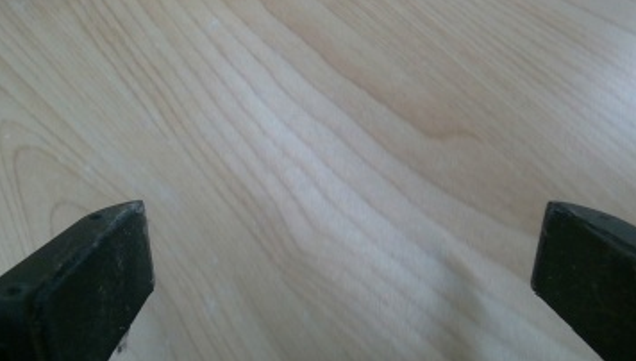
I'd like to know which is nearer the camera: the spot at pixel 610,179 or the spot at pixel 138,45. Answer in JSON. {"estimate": "spot at pixel 610,179"}
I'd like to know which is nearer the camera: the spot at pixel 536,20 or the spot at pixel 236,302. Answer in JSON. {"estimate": "spot at pixel 236,302"}
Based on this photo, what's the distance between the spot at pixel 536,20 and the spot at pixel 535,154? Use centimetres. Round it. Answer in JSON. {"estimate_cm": 6}
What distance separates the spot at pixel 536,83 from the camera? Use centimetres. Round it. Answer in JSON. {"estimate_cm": 15}
